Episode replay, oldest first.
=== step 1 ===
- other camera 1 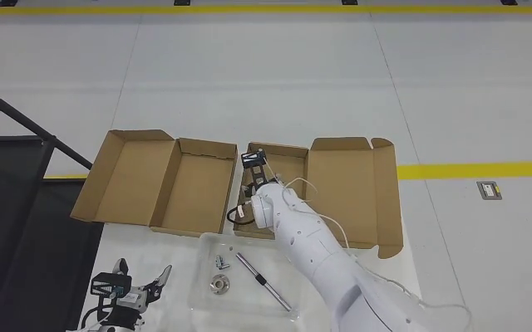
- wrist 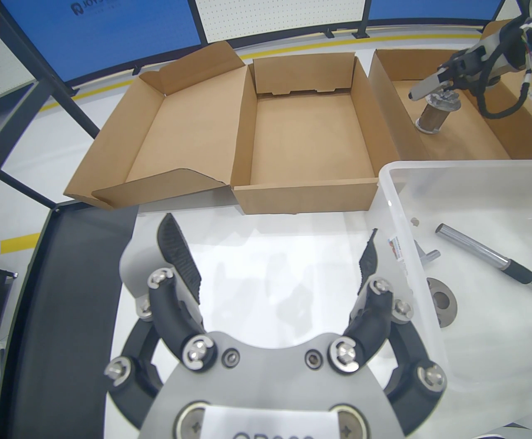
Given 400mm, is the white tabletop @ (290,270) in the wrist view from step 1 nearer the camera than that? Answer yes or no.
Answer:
yes
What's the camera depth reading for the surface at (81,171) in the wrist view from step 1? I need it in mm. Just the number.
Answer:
279
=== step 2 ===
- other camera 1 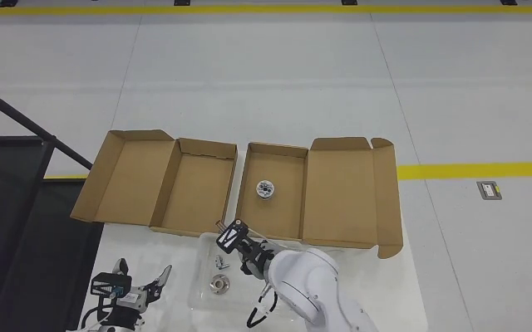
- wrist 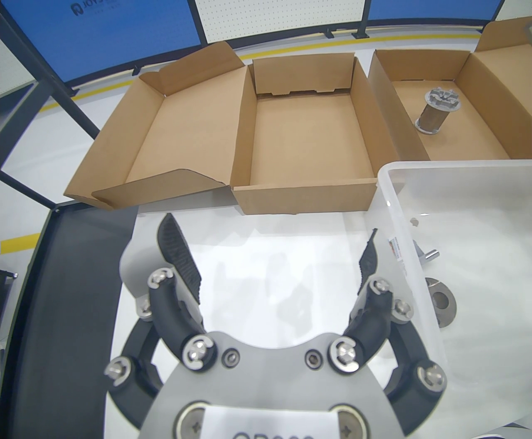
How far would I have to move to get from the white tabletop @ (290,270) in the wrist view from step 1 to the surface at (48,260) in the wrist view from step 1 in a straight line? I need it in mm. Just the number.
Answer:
469
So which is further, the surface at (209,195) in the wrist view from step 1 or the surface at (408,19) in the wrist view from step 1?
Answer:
surface at (408,19) in the wrist view from step 1
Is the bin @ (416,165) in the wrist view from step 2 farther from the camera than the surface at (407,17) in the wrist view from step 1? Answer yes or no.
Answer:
no
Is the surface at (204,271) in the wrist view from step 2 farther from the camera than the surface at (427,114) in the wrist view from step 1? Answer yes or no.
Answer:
no
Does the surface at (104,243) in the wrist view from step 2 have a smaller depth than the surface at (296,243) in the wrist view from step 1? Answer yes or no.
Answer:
no
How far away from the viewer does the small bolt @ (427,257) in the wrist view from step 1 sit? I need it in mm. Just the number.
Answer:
242
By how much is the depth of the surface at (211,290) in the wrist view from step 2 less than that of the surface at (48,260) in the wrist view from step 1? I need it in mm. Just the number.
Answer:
103
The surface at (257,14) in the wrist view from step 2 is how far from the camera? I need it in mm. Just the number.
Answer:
837
